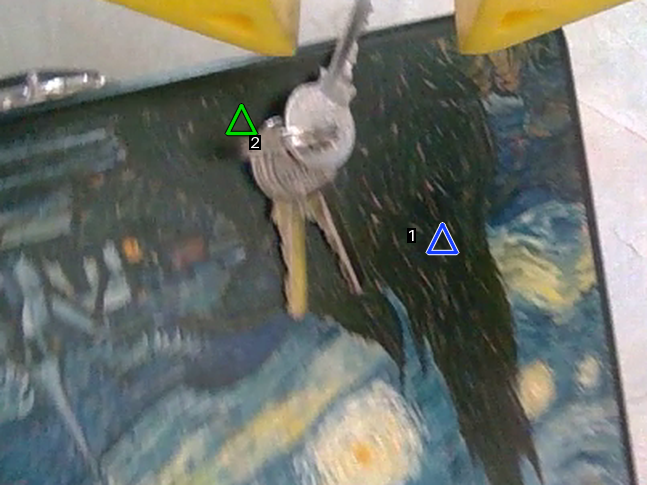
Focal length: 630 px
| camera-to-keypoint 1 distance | 5.9 in |
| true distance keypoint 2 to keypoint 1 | 2.2 in |
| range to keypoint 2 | 5.0 in |
